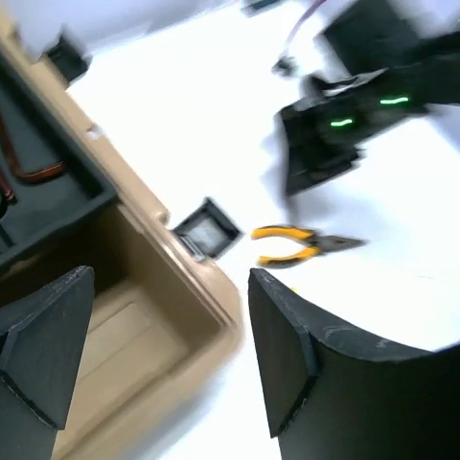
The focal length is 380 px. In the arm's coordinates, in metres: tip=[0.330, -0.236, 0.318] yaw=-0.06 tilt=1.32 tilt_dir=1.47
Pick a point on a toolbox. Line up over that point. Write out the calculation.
Toolbox: pixel (37, 200)
Going straight down, the gripper lands at: (139, 359)
Error right in the picture ≈ -0.106 m
Error up in the picture ≈ 0.126 m
Picture right, in the arm's axes = (cos(yaw), sin(yaw)) = (cos(-0.06), sin(-0.06)) = (0.998, -0.060)
Picture up, in the arm's axes = (-sin(yaw), cos(yaw)) = (0.060, 0.998)
Move = error right × picture right + error up × picture up = -0.106 × (0.998, -0.060) + 0.126 × (0.060, 0.998) = (-0.098, 0.132) m
New position = tip + move = (0.330, -0.236) + (-0.098, 0.132) = (0.232, -0.104) m
Length of the move = √((-0.098)² + 0.132²) = 0.164 m
Lined up already (within 0.02 m)? 0.164 ≥ 0.02, so no
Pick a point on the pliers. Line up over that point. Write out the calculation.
Pliers: pixel (320, 243)
Going straight down, the gripper lands at: (139, 359)
Error right in the picture ≈ 0.234 m
Error up in the picture ≈ 0.152 m
Picture right, in the arm's axes = (cos(yaw), sin(yaw)) = (cos(-0.06), sin(-0.06)) = (0.998, -0.060)
Picture up, in the arm's axes = (-sin(yaw), cos(yaw)) = (0.060, 0.998)
Move = error right × picture right + error up × picture up = 0.234 × (0.998, -0.060) + 0.152 × (0.060, 0.998) = (0.243, 0.138) m
New position = tip + move = (0.330, -0.236) + (0.243, 0.138) = (0.573, -0.098) m
Length of the move = √(0.243² + 0.138²) = 0.279 m
Lined up already (within 0.02 m)? 0.279 ≥ 0.02, so no
